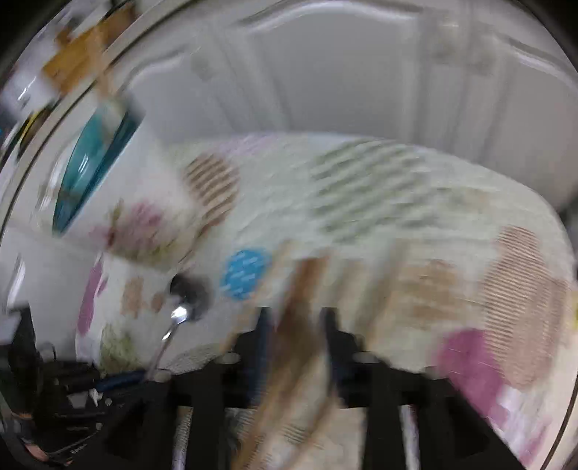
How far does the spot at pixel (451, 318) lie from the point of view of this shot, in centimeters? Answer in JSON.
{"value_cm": 11.6}
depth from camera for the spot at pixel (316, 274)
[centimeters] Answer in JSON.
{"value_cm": 15.6}
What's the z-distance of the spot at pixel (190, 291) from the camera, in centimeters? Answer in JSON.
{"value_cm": 17.5}
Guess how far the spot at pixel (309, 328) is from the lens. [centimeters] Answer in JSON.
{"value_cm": 14.0}
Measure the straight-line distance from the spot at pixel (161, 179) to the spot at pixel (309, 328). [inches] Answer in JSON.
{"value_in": 6.2}
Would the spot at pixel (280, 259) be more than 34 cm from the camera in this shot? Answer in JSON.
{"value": false}
